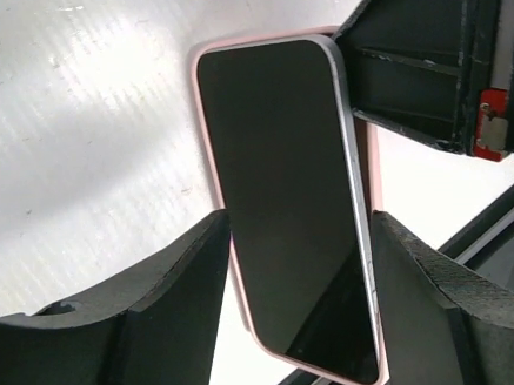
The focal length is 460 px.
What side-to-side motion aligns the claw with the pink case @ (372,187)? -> Probably 2.8 cm to the right.
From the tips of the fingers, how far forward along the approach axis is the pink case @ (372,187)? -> It's 2.6 cm.
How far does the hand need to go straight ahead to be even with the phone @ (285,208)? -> Around 2.9 cm to go.
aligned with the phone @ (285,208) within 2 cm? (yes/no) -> No
